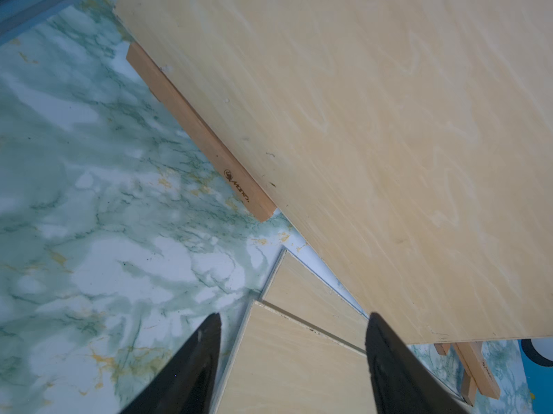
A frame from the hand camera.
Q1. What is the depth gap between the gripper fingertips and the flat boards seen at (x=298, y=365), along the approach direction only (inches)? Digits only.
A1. 3.4

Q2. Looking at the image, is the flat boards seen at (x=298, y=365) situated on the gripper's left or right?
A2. right

